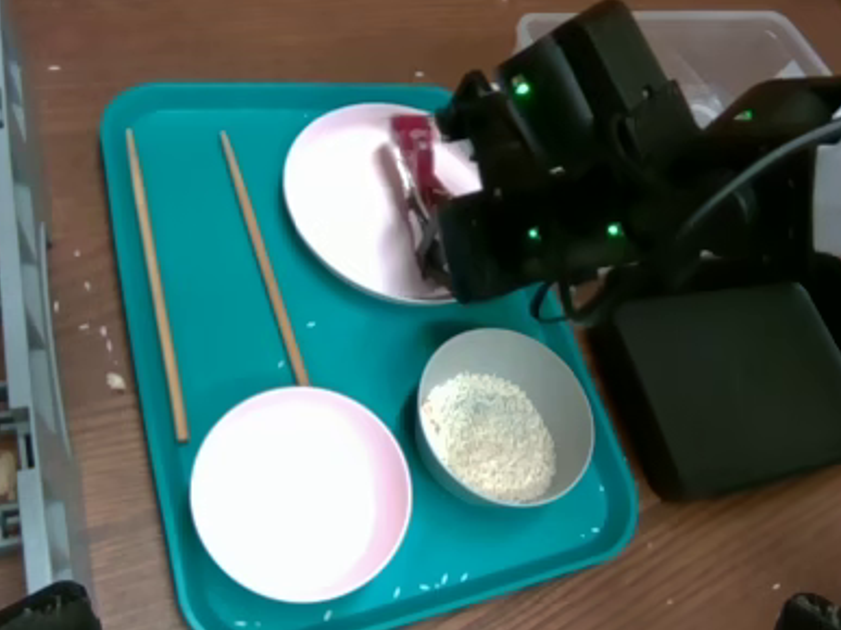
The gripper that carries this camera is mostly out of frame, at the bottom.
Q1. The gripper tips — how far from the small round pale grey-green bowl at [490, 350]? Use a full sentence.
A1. The small round pale grey-green bowl at [490, 350] lies roughly 39.1cm from the fingertips.

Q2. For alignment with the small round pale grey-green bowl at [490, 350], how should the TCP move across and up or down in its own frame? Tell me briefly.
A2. It's 3.6cm right and 12.8cm down in the gripper's frame.

